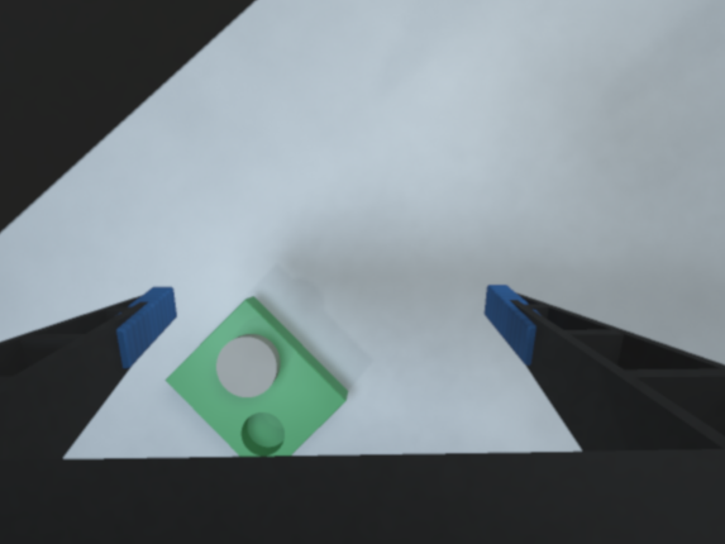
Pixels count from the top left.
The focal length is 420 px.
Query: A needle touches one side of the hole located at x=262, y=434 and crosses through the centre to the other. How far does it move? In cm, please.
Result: 2
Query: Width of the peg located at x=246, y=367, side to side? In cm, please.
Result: 3
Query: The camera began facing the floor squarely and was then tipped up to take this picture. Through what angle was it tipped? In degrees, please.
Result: 2
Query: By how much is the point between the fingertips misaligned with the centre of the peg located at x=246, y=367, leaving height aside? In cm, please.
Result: 6
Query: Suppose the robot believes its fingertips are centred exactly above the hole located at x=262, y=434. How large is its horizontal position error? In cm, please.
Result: 9
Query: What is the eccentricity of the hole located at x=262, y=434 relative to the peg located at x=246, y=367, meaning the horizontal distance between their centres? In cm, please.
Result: 4
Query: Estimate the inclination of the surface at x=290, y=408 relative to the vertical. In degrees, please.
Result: 90
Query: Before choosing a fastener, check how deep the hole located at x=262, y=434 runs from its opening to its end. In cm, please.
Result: 1
